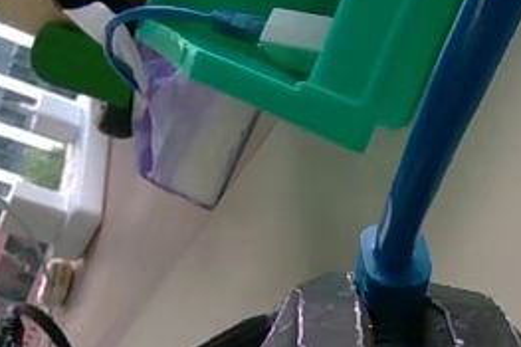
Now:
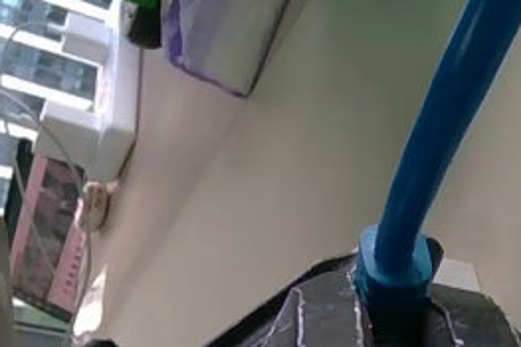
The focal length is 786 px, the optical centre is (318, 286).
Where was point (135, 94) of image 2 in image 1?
[103, 179]
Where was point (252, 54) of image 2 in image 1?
[218, 171]
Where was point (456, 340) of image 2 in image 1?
on the gripper
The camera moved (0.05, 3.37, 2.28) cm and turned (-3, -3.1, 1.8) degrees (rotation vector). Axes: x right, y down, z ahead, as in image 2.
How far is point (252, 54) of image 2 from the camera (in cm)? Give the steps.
In image 1: (218, 171)
Lens distortion: small
Corrected for the turn = (218, 171) rotated by (3, 3.1, -1.8) degrees = (256, 132)
Shift in y = 132 - 54 = 78 px
Pixels from centre = 132 - 286 = -154 px
Depth = (focal length * move down - pixels from centre * move ahead) / shift = (786 * 3.37 - (-154) * 2.28) / 78 = (2648.82 - (-351.12)) / 78 = 2999.94 / 78 = 38.5 cm
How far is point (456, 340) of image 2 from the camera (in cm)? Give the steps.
In image 1: it moves with the camera, so can't triangulate
Estimated depth ≈ 8.2 cm
